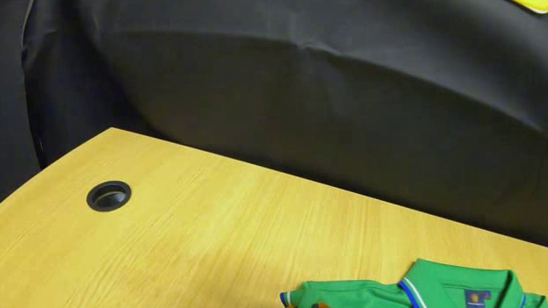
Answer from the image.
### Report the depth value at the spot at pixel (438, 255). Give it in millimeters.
255 millimeters

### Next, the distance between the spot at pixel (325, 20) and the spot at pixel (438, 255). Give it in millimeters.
320 millimeters

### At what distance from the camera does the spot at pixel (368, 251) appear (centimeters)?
25.5 centimeters

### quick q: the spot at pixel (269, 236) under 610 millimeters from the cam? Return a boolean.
true

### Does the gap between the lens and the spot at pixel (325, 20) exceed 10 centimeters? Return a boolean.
true

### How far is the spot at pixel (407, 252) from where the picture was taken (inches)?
10.2 inches

